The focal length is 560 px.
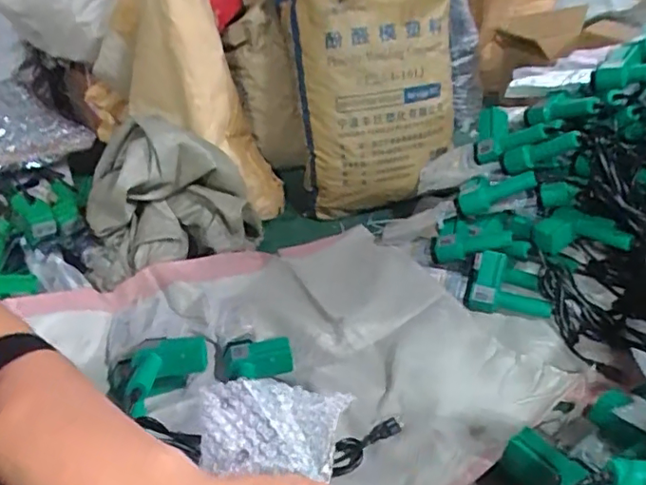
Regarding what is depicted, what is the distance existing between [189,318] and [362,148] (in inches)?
21.92

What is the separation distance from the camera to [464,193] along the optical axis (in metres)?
1.16

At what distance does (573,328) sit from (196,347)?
2.218 feet

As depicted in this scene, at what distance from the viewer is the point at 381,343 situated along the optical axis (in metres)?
1.05

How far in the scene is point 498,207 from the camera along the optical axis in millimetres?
1168

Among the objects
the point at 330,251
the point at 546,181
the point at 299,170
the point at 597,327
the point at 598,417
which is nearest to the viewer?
the point at 598,417

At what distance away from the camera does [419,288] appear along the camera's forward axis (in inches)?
43.54

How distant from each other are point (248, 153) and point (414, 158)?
44.2 cm

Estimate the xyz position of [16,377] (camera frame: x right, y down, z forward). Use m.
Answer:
(-0.166, 0.073, 0.302)

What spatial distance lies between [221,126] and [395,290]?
0.59 meters

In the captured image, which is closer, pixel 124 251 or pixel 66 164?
pixel 124 251

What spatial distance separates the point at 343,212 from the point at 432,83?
1.235ft

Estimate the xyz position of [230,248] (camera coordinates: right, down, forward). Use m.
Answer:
(-0.208, 0.014, 1.254)

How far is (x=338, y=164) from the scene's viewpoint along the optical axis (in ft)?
4.51

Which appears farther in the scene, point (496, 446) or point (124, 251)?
point (124, 251)

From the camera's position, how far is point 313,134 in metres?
1.40

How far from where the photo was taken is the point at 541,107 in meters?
1.09

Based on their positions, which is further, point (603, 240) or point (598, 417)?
point (603, 240)

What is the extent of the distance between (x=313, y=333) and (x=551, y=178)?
1.918ft

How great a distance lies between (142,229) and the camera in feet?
4.00

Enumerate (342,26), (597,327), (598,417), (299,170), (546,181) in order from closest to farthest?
(598,417) → (597,327) → (546,181) → (342,26) → (299,170)

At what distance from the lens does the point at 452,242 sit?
1118 mm

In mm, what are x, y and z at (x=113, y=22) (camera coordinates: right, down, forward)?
(-524, -550, 1398)
